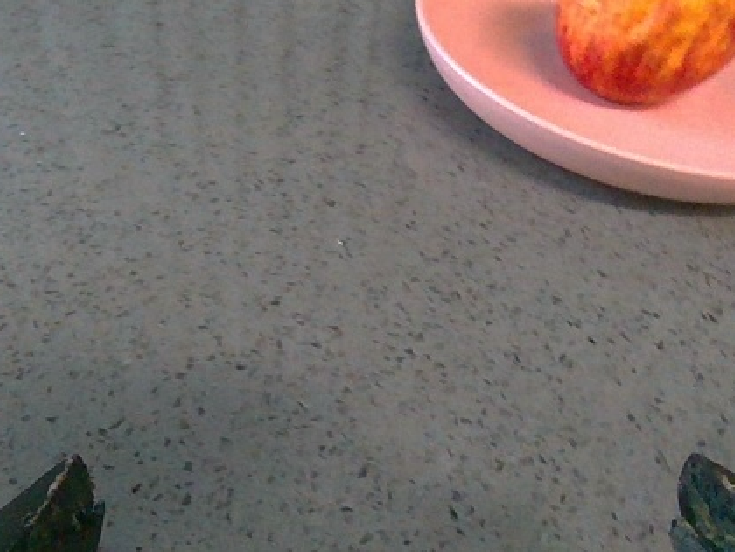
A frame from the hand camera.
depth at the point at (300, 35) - 317 mm
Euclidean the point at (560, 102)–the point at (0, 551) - 264 mm
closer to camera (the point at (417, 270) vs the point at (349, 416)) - The point at (349, 416)
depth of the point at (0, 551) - 72 mm
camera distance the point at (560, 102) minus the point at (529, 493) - 121 mm
